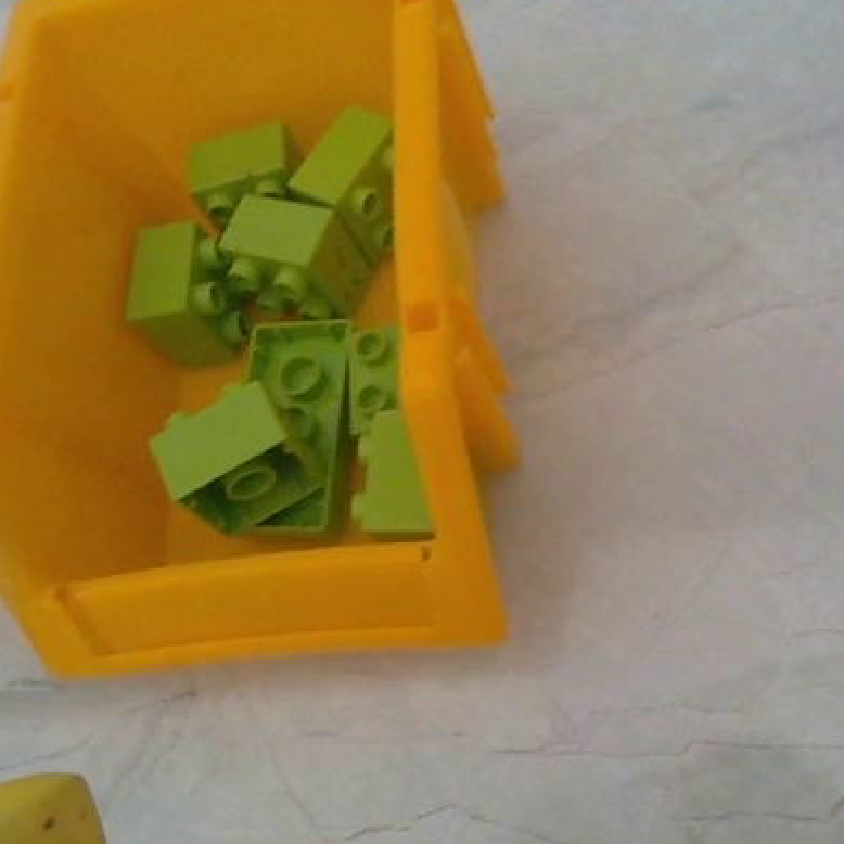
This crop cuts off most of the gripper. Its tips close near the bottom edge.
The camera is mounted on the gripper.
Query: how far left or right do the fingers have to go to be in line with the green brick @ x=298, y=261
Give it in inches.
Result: Left: 2.4 inches.
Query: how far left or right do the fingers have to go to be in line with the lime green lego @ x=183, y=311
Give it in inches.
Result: Left: 3.7 inches.
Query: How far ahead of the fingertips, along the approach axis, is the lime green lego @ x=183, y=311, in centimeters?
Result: About 17.0 centimeters.
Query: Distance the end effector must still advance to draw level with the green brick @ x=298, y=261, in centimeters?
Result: About 17.2 centimeters.
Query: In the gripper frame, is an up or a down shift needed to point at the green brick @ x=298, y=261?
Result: Up.
